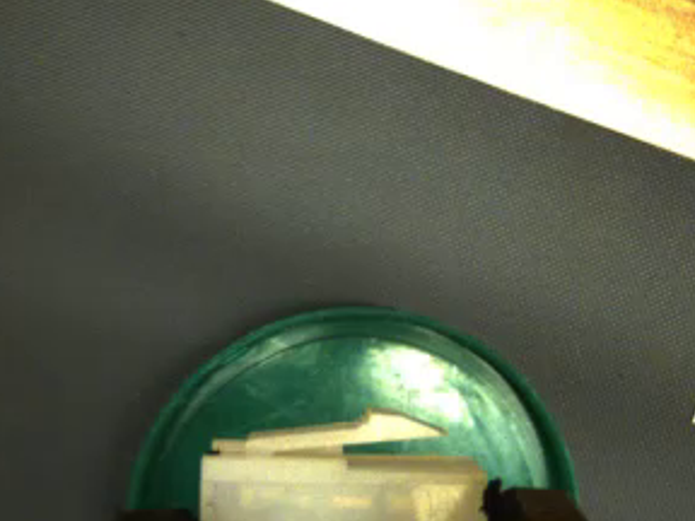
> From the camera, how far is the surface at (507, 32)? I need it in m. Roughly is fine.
0.24 m
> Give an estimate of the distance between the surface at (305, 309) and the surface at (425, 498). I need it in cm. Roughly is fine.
12 cm
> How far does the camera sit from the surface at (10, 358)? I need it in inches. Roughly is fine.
10 in
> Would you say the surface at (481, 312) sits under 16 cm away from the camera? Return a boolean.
False
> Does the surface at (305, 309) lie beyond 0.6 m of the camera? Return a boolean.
False
